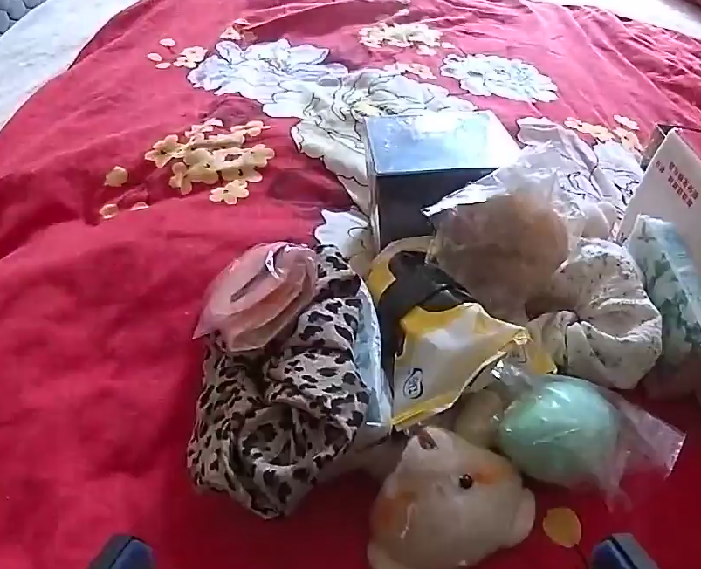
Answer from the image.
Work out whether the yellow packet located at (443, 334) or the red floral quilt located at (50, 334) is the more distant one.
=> the red floral quilt
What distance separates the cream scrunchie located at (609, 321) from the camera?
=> approx. 208 mm
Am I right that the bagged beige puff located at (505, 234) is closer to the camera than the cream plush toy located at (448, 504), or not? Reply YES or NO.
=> NO
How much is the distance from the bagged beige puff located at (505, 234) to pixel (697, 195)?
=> approx. 110 mm
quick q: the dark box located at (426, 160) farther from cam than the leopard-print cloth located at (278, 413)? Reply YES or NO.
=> YES
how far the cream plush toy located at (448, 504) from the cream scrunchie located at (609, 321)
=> approx. 107 mm
